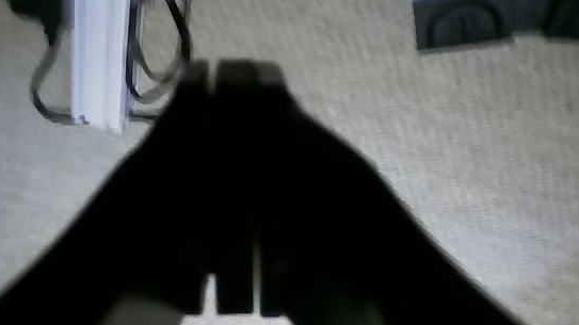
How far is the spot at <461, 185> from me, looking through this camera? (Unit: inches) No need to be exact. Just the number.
28
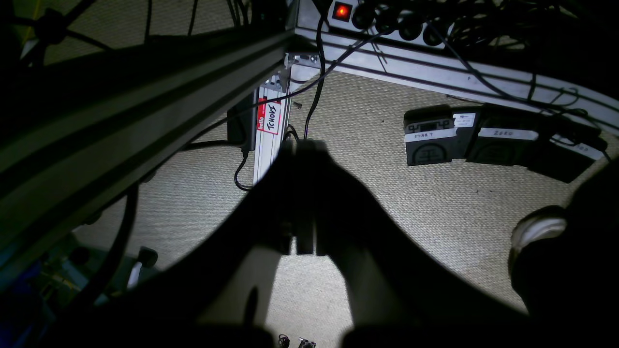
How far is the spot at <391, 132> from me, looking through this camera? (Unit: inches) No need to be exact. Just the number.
22
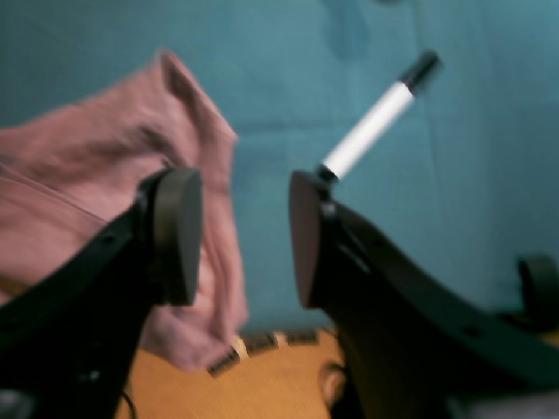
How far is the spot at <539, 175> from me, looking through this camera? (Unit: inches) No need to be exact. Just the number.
12
